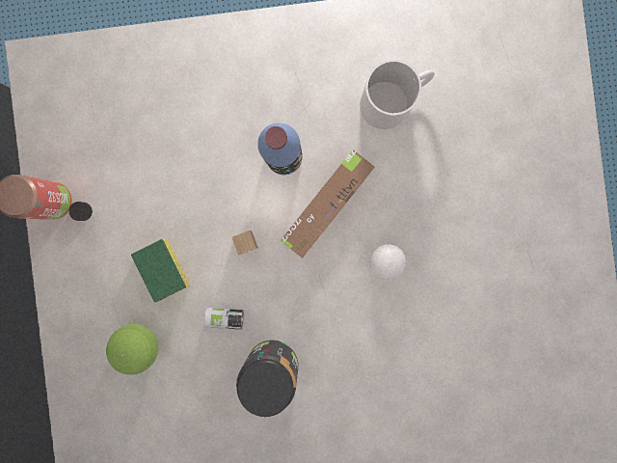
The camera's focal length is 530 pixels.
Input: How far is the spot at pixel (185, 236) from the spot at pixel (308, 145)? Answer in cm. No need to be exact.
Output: 26
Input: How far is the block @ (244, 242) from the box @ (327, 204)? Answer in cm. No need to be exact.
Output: 15
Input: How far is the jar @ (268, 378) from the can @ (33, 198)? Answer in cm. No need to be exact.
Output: 44
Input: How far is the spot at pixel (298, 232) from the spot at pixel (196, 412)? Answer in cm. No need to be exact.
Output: 36
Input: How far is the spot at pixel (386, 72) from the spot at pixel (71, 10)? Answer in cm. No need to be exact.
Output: 144
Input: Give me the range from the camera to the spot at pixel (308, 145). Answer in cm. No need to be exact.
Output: 92
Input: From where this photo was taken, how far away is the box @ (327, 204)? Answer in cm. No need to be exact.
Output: 88
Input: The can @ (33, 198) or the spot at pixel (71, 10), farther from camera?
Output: spot at pixel (71, 10)
